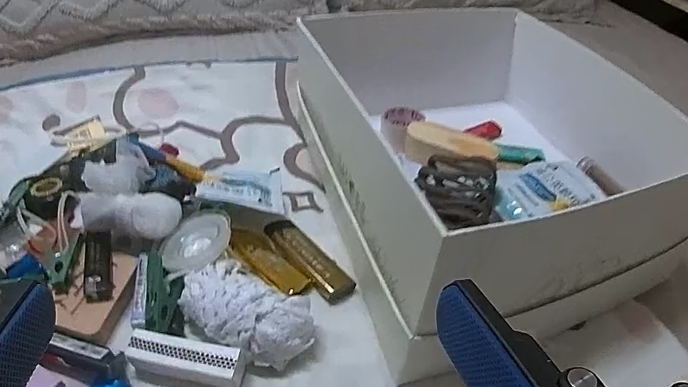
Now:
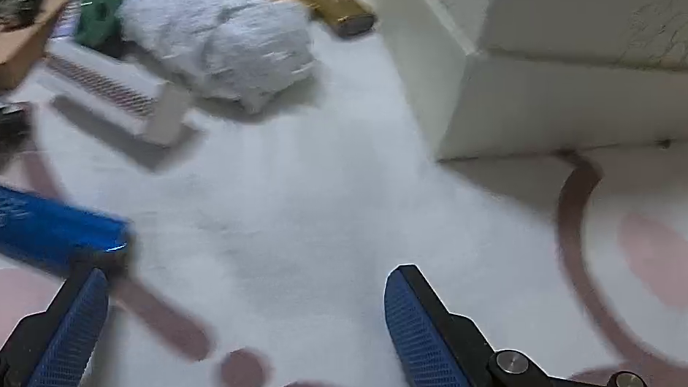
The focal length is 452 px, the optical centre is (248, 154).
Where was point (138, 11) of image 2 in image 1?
[196, 308]
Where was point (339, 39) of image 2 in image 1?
[331, 304]
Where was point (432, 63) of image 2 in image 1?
[391, 332]
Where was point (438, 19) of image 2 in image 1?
[394, 310]
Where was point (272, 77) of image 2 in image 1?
[291, 352]
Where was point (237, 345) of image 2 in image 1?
out of view
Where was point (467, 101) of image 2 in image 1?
[412, 358]
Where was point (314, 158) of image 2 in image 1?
out of view
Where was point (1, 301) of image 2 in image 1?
out of view
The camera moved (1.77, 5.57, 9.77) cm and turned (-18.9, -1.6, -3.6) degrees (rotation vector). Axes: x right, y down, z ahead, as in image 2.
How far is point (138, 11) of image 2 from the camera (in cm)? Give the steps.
In image 1: (196, 308)
Lens distortion: too large to triangulate
Depth ≈ 16.5 cm
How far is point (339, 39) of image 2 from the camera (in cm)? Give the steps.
In image 1: (331, 304)
Lens distortion: too large to triangulate
Depth ≈ 19.2 cm
